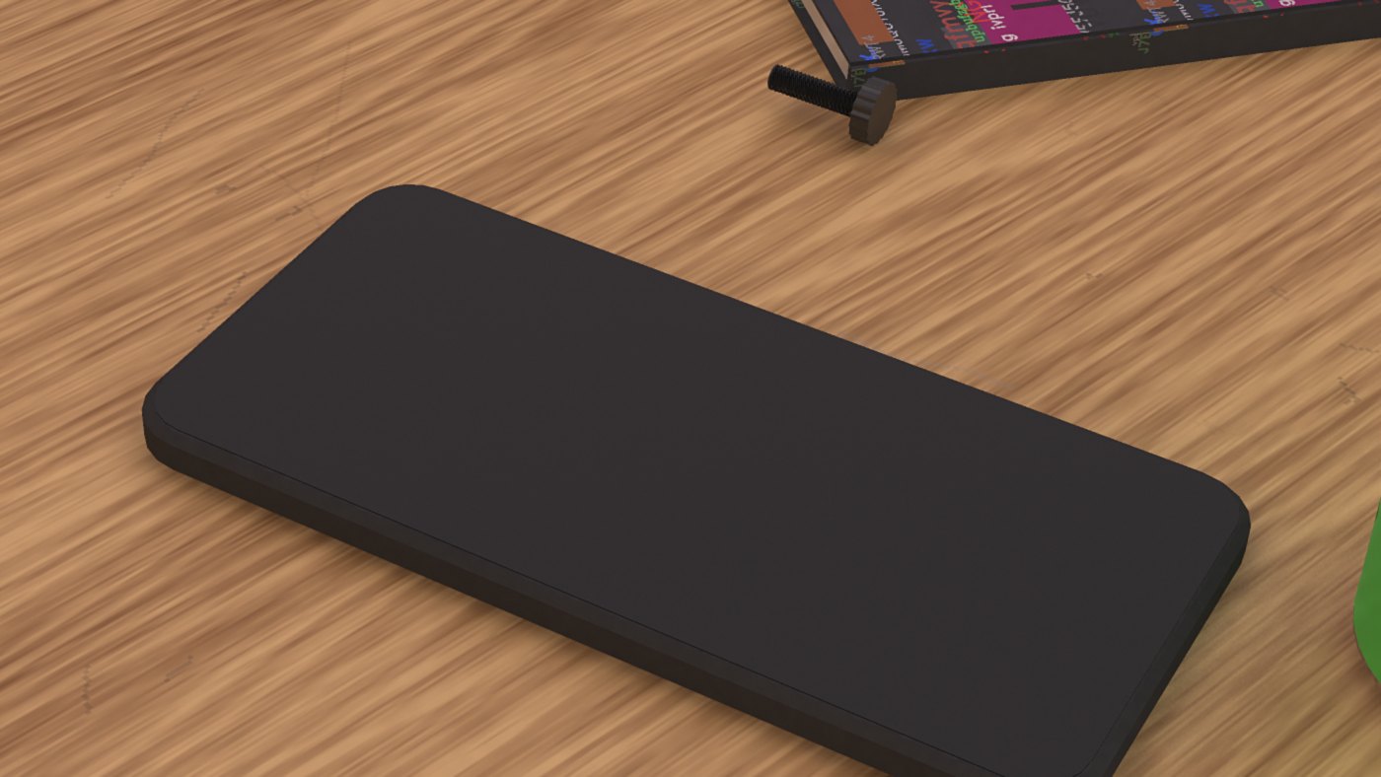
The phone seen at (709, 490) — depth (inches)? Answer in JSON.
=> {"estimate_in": 17.7}
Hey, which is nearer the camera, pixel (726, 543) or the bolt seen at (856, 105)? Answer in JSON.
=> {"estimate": "pixel (726, 543)"}
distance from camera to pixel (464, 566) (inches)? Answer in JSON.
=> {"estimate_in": 17.1}
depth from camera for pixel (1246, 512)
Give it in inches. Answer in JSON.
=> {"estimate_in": 17.8}
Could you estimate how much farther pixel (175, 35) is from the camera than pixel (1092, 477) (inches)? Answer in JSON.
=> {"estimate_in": 3.9}
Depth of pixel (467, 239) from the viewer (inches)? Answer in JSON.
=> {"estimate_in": 19.5}
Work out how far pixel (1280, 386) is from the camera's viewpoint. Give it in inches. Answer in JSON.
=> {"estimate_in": 19.2}
